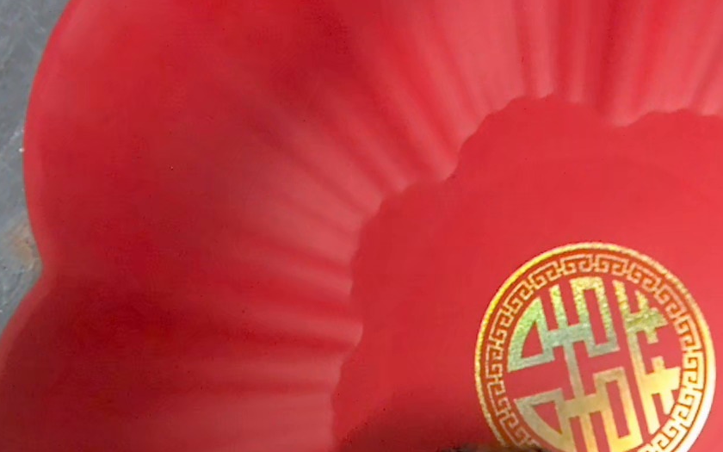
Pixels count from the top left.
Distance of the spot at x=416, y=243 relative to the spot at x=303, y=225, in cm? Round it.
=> Looks like 3 cm.
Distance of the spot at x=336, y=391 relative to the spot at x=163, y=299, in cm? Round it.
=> Looks like 5 cm.
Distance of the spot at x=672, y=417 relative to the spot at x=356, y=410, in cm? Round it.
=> Looks like 8 cm.
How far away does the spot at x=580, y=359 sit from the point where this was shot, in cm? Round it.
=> Depth: 14 cm.
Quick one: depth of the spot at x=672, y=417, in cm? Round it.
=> I'd say 13 cm.
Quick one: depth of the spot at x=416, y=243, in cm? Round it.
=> The spot at x=416, y=243 sits about 16 cm away.
